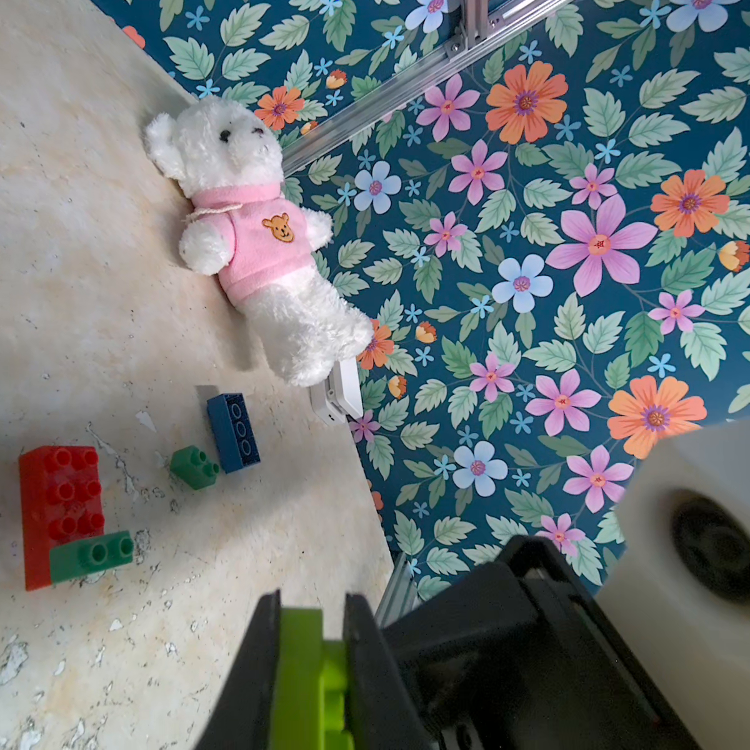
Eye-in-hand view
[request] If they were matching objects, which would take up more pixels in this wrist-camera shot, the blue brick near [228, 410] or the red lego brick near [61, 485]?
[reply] the red lego brick
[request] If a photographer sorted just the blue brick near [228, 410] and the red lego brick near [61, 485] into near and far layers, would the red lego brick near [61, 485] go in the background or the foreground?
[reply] the foreground
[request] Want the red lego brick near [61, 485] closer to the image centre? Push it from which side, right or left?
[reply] left
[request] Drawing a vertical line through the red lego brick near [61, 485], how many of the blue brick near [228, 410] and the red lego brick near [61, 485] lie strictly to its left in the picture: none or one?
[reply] none
